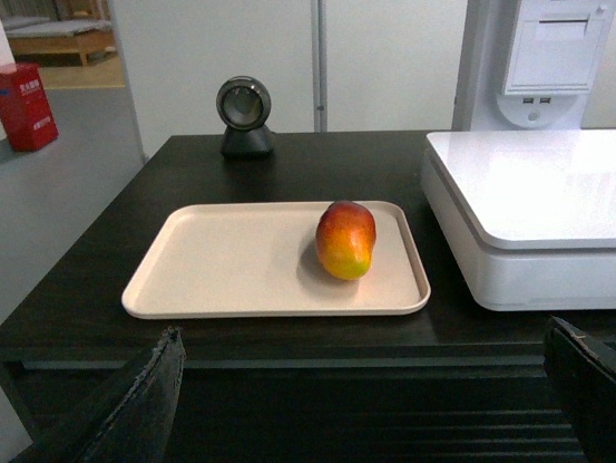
How far away from the viewer does the point at (250, 434) sit?
[1] 42.9 centimeters [2] 21.7 centimeters [3] 11.0 centimeters
-> 1
At what distance from the camera does the point at (398, 340) appear?
[1] 39.0 centimeters [2] 74.8 centimeters
-> 1
Between the point at (206, 288) and the point at (373, 308), how far is it?
[1] 28.9 centimeters [2] 17.3 centimeters
-> 2
In terms of distance from the camera, by what margin does the point at (206, 288) exceed the point at (413, 338)?
[1] 31.9 centimeters [2] 3.6 centimeters [3] 15.4 centimeters [4] 7.4 centimeters
-> 4
For the log: distance between the point at (250, 434) and the point at (398, 340)?
[1] 4.9 centimeters [2] 17.2 centimeters [3] 7.5 centimeters [4] 11.3 centimeters
-> 2
Please tell me the depth of the point at (373, 308) as seen from the camera.
[1] 41.4 centimeters [2] 83.9 centimeters
-> 1
At what distance from the camera does the point at (120, 287) appear?
[1] 126.9 centimeters [2] 47.7 centimeters [3] 77.8 centimeters
-> 2
what's the real distance the point at (413, 338) to the point at (163, 258)
[1] 29.3 centimeters [2] 63.0 centimeters
-> 1
